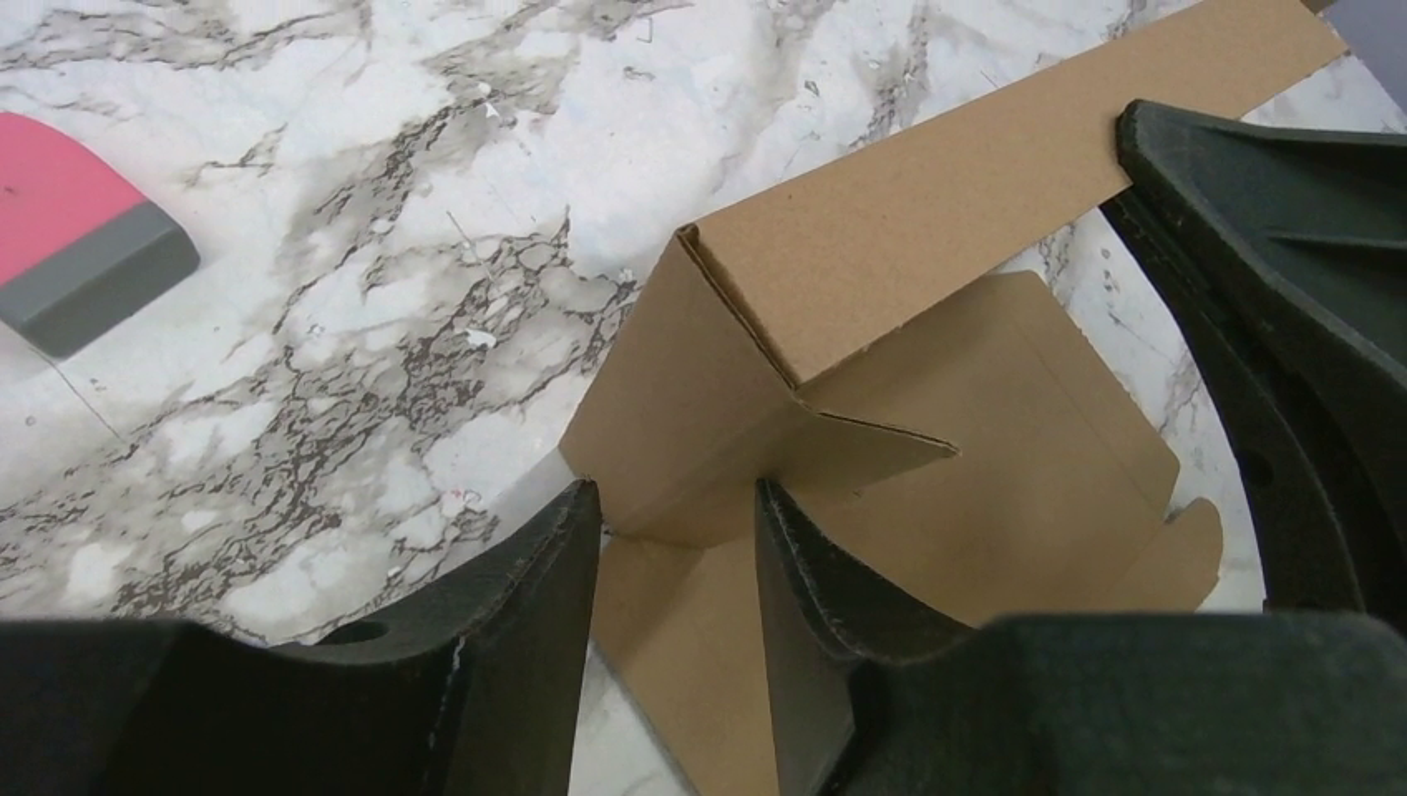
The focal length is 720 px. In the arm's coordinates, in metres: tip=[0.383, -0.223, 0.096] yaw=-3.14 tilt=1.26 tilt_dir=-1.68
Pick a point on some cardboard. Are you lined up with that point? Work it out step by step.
Cardboard: pixel (823, 360)
Going straight down, the gripper lands at: (675, 497)
Offset right in the picture ≈ 0.006 m
Offset up in the picture ≈ 0.008 m
Picture right, in the arm's axes = (cos(yaw), sin(yaw)) = (cos(-3.14), sin(-3.14)) = (-1.000, -0.002)
Picture up, in the arm's axes = (-sin(yaw), cos(yaw)) = (0.002, -1.000)
Move = offset right * picture right + offset up * picture up = 0.006 * (-1.000, -0.002) + 0.008 * (0.002, -1.000) = (-0.006, -0.008) m
New position = tip + move = (0.383, -0.223) + (-0.006, -0.008) = (0.377, -0.231) m
Distance to move = sqrt((-0.006)^2 + (-0.008)^2) = 0.010 m
Lined up (within 0.02 m)? 0.010 < 0.02, so yes
